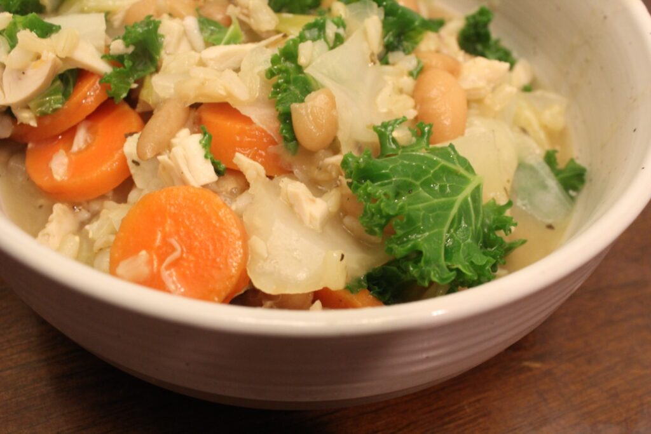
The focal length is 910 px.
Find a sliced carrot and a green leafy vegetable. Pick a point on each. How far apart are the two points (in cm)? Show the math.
Sliced carrot: pixel (184, 243), depth ≈ 17.5 cm
Green leafy vegetable: pixel (426, 215), depth ≈ 17.9 cm
Gap in the image plane ≈ 4.7 cm
Depth gap = 17.9 - 17.5 = 0.4 cm
Straight-line distance = √(gap in the image plane² + depth gap²) = √(4.7² + 0.4²) = 4.7 cm
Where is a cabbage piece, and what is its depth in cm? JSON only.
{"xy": [296, 243], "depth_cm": 18.1}
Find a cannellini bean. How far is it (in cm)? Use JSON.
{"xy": [440, 104], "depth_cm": 20.7}
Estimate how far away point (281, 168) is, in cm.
19.6
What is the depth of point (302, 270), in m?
0.178
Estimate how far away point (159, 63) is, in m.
0.209
